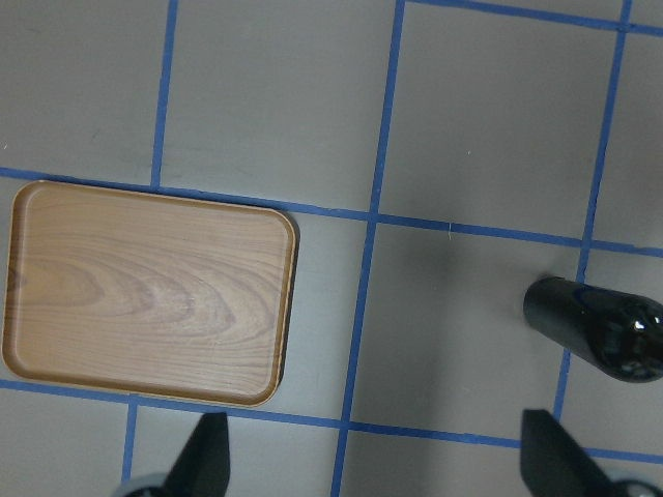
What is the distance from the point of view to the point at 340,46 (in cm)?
52.0

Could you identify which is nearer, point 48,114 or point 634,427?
point 48,114

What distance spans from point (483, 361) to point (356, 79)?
348 mm

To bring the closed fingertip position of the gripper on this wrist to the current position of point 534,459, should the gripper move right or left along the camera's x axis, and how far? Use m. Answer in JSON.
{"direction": "right", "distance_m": 0.045}

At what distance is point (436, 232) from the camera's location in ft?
1.76

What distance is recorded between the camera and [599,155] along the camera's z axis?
533 millimetres

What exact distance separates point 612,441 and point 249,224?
0.49 m

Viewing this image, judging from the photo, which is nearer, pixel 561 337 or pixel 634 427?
pixel 561 337

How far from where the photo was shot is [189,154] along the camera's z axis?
527 millimetres

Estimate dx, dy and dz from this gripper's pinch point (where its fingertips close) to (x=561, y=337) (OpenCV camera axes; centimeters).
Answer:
(20.0, 2.6, 29.0)

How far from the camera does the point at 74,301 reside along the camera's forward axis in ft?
1.75

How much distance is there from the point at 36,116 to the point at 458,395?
56.3 centimetres

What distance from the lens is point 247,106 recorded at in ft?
1.72

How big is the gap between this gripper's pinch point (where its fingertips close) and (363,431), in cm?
42.1

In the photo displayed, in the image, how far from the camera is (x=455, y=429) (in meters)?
0.55

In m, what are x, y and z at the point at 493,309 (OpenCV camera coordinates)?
(0.179, 0.070, 0.544)

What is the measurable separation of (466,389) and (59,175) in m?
0.52

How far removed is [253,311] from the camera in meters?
0.54

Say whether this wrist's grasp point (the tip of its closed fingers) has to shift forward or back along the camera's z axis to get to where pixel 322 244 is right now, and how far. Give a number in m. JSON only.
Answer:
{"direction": "forward", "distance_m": 0.375}

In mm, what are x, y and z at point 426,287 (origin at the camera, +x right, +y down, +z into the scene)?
(102, 45, 541)

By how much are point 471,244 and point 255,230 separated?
0.24 meters

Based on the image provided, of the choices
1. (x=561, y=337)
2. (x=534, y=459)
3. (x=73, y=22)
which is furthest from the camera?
(x=73, y=22)

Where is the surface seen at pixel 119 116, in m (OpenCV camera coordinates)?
(-0.236, -0.143, 0.523)

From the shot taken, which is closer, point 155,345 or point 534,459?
point 534,459

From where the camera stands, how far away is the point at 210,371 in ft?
1.78

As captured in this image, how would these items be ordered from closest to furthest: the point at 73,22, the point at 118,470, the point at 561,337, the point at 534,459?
the point at 534,459
the point at 561,337
the point at 73,22
the point at 118,470

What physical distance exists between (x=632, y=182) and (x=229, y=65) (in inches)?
18.31
